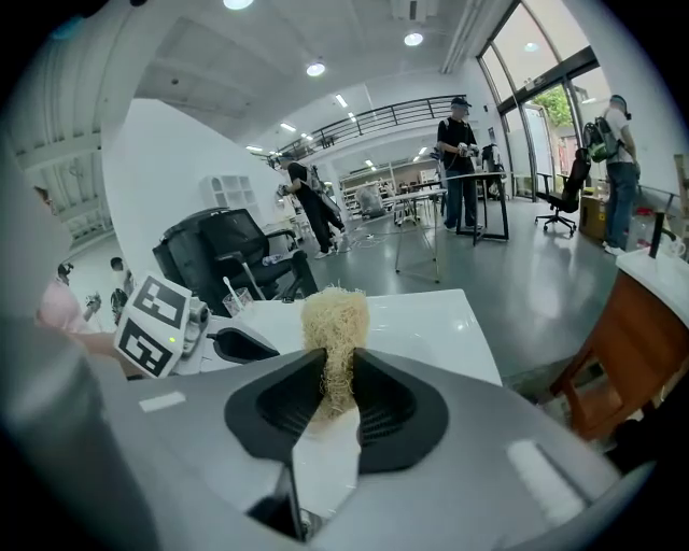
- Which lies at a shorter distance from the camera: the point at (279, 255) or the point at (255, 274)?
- The point at (255, 274) is the nearer one.
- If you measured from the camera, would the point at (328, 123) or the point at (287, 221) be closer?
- That would be the point at (287, 221).
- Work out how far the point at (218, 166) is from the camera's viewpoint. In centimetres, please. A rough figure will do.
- The point at (218, 166) sits about 234 centimetres away.
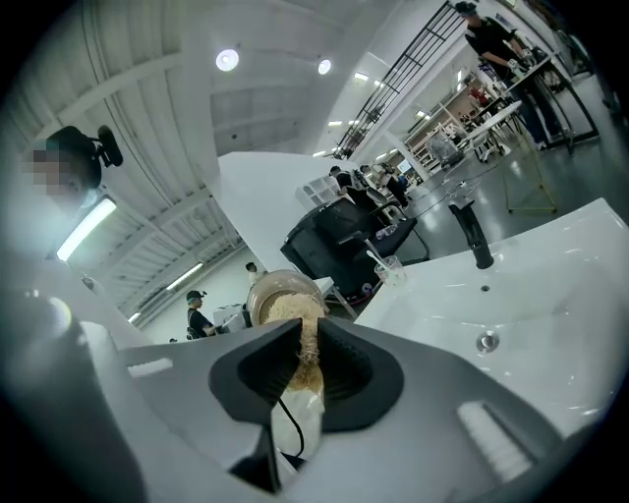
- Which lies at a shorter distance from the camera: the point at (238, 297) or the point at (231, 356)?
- The point at (231, 356) is the nearer one.
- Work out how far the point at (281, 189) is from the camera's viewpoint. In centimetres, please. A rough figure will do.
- The point at (281, 189) sits about 305 centimetres away.
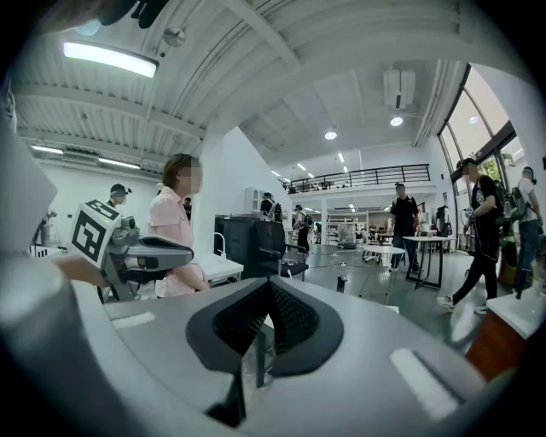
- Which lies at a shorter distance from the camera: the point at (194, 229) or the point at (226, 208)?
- The point at (194, 229) is the nearer one.
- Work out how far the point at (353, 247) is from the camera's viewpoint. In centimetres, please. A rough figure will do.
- The point at (353, 247) sits about 469 centimetres away.
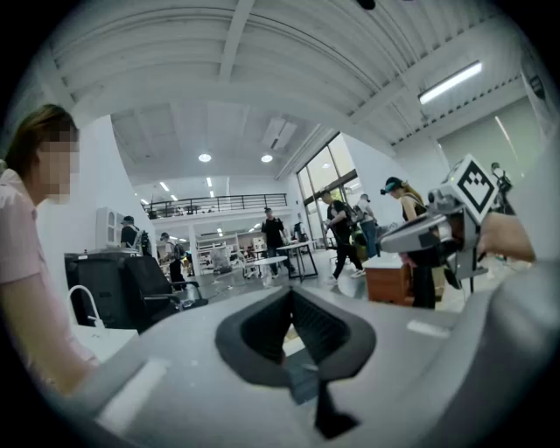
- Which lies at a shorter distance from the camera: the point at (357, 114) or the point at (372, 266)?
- The point at (372, 266) is the nearer one.
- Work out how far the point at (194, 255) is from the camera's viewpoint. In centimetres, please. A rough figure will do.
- The point at (194, 255) sits about 507 centimetres away.
